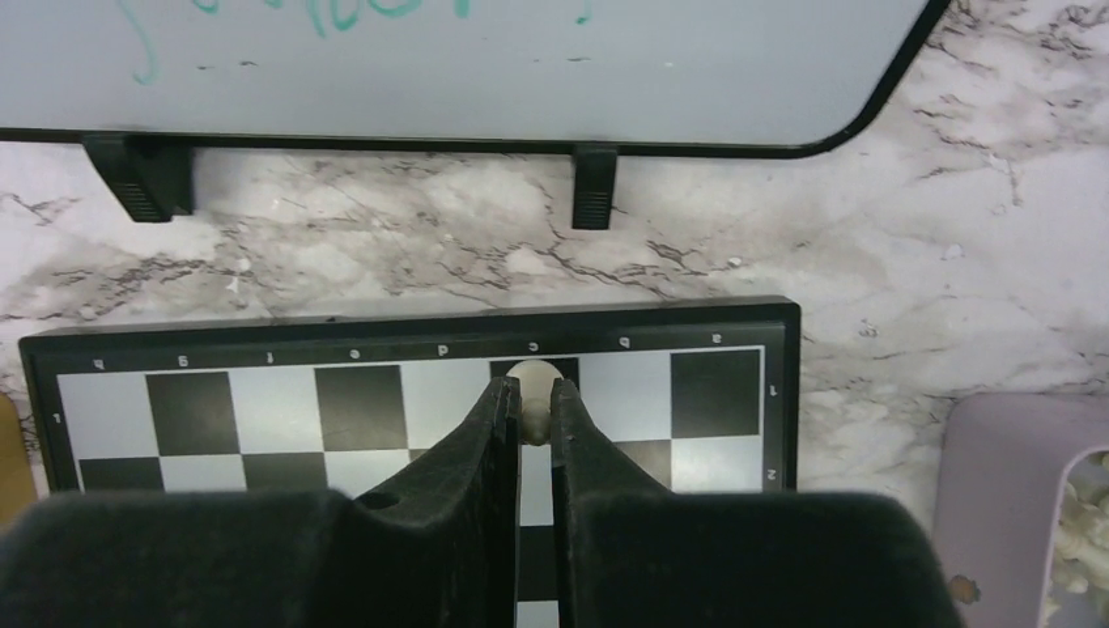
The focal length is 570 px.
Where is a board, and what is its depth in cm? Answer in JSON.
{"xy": [178, 411], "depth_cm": 20.7}
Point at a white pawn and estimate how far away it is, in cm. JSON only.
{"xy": [536, 424], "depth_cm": 13.8}
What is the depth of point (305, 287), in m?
0.215
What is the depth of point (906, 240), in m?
0.206
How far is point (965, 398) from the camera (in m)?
0.215
